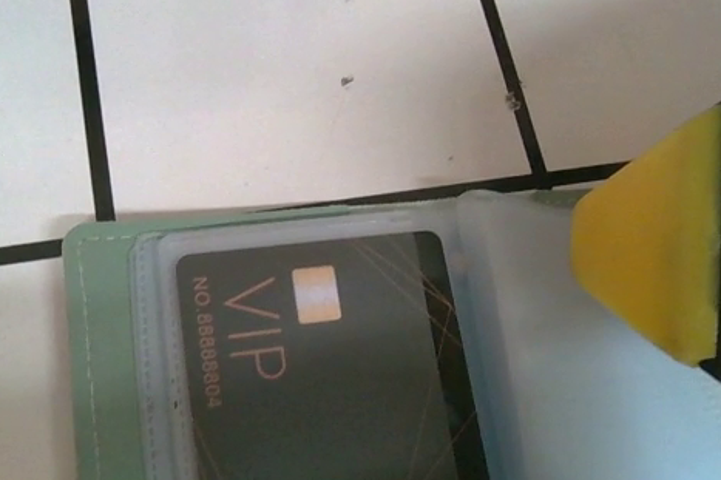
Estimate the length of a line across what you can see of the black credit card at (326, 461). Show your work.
Physical size ≈ 5.3 cm
Opposite edges: (200, 476), (480, 444)
Apparent size = √((480 - 200)² + (476 - 444)²) = 282 px
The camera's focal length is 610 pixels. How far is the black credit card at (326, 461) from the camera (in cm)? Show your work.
Depth = focal length · physical size / apparent size = 610 · 5.3 / 282 = 11.5 cm
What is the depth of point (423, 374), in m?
0.119
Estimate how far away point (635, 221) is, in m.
0.092
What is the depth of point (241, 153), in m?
0.136
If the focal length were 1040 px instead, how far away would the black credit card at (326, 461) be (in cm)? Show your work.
Depth = focal length · physical size / apparent size = 1040 · 5.3 / 282 = 19.5 cm
